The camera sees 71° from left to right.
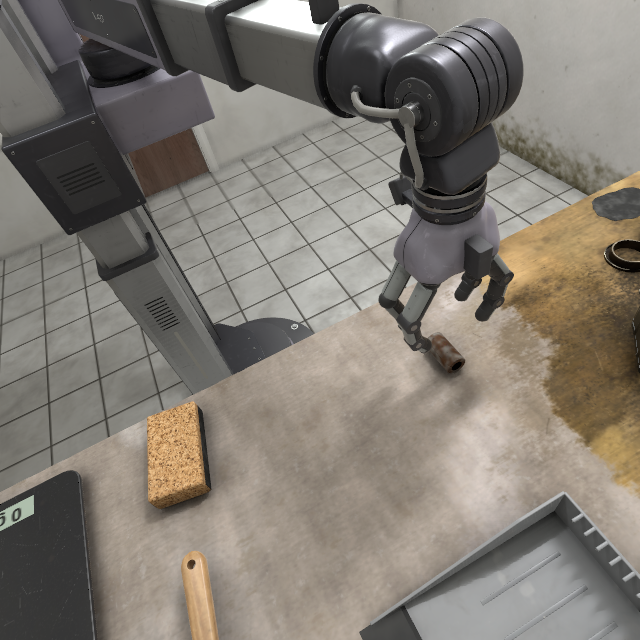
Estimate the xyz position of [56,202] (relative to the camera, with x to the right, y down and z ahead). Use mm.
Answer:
(-441, -197, 751)

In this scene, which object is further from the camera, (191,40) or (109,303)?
(109,303)

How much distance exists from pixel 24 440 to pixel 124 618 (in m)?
1.460

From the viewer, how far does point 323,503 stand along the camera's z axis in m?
0.476

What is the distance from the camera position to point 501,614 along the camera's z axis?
1.261ft

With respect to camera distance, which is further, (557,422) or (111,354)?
(111,354)

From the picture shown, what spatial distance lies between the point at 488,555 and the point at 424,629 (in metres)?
0.086

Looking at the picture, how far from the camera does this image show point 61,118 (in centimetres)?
70.3

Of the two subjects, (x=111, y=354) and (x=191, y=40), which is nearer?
(x=191, y=40)

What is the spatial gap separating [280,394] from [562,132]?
186.5 centimetres

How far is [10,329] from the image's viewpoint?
2.023m

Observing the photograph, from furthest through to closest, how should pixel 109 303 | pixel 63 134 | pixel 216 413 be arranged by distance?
pixel 109 303, pixel 63 134, pixel 216 413

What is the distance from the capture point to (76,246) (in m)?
2.359

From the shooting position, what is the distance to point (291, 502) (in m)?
0.483

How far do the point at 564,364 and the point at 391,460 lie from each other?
9.24 inches

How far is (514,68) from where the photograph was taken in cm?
29.4

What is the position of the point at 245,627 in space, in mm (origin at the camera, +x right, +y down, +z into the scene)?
(-69, 286, 417)

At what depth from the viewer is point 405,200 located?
0.446m

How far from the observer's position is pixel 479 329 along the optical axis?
58.1cm

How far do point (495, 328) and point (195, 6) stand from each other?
494mm

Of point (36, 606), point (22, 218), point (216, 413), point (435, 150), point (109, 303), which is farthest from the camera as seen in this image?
point (22, 218)

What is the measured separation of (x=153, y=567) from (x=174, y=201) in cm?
228.2

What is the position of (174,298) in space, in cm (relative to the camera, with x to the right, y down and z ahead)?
(-32.6, -4.8, 100.5)
